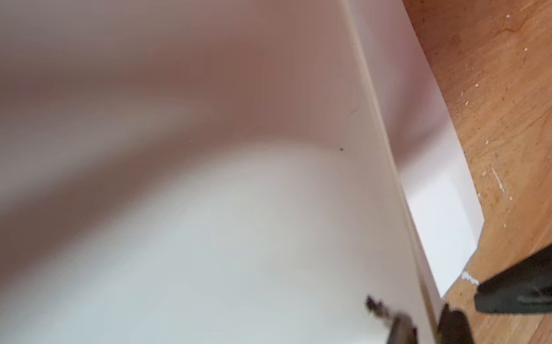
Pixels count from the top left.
Query: Between the spot at pixel (45,67) and the spot at pixel (436,238), which is at greater depth?
Result: the spot at pixel (436,238)
Query: Between the spot at pixel (55,29) and the spot at pixel (419,6), which is at greater depth?
Result: the spot at pixel (419,6)
Query: Please tell me the depth of the spot at pixel (441,61) as seen from the camera. Answer in millimeters.
Result: about 195 millimeters
Query: If I'm looking through this camera, how far away is the spot at pixel (455,165), in millimeters?
Result: about 210 millimeters
Query: The spot at pixel (423,127) and the spot at pixel (436,238): distance, in millimeters?
Result: about 52 millimeters
Query: How far off is the spot at pixel (45,67) from the spot at pixel (419,6), in millimeters?
Result: about 135 millimeters
